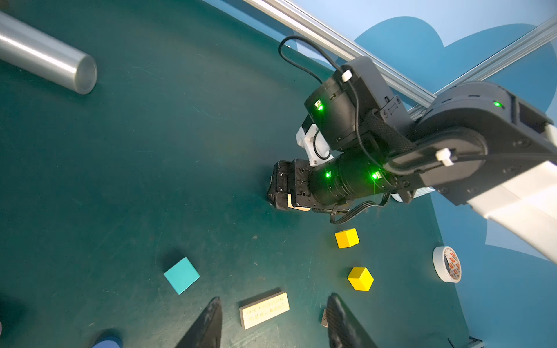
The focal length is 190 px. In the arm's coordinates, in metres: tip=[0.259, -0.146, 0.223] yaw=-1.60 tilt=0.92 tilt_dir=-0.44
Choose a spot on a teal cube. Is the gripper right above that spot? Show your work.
Teal cube: pixel (182, 274)
Spot straight below the gripper: (200, 283)
Error right in the picture ≈ -0.026 m
Error up in the picture ≈ 0.011 m
Picture right, in the arm's axes = (cos(yaw), sin(yaw)) = (cos(-1.60), sin(-1.60)) = (-0.029, -1.000)
Picture up, in the arm's axes = (-sin(yaw), cos(yaw)) = (1.000, -0.029)
Move = error right · picture right + error up · picture up = -0.026 · (-0.029, -1.000) + 0.011 · (1.000, -0.029) = (0.012, 0.026) m
Target = tip + move = (0.259, -0.146) + (0.012, 0.026) = (0.271, -0.120) m
Length of the move = √(0.012² + 0.026²) = 0.029 m
Lined up (within 0.02 m)? 0.029 ≥ 0.02, so no
